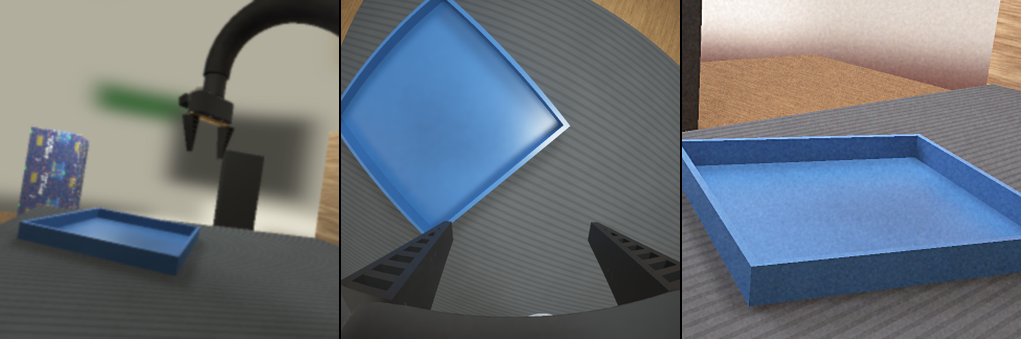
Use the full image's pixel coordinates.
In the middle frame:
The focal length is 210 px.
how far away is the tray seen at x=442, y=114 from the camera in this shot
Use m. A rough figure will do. ~0.29 metres
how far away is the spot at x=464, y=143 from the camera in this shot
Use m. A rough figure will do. ~0.30 metres
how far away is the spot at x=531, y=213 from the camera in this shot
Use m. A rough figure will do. ~0.33 metres
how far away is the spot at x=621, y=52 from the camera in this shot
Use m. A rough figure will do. ~0.27 metres
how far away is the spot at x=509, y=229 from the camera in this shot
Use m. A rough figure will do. ~0.34 metres
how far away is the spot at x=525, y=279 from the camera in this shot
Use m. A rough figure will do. ~0.37 metres
